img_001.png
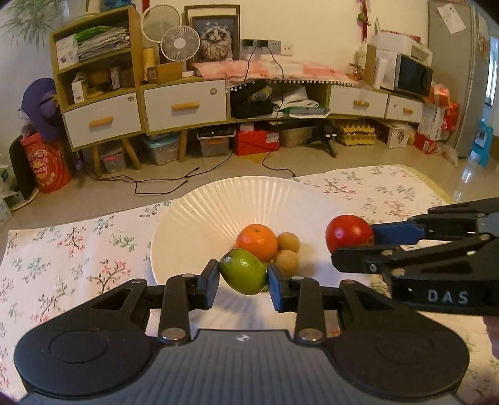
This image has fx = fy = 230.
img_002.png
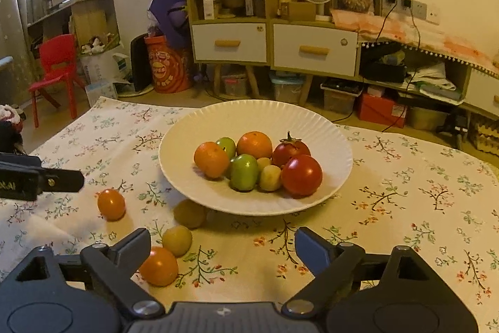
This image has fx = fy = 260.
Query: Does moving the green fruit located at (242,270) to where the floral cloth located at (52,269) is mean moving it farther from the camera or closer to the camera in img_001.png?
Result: Farther.
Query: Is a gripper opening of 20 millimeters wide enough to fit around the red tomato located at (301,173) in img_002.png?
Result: No.
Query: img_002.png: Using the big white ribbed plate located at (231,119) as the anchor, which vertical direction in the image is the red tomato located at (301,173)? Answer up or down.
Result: Down.
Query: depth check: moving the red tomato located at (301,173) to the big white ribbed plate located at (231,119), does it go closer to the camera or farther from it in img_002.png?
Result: Farther.
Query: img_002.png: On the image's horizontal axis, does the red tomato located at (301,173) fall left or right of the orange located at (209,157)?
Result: Right.
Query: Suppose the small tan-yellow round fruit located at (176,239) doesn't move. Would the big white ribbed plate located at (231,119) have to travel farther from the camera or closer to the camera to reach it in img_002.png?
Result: Closer.
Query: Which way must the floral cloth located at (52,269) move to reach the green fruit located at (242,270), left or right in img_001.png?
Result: Right.
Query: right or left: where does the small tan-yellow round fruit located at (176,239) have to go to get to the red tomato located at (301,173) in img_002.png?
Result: Right.
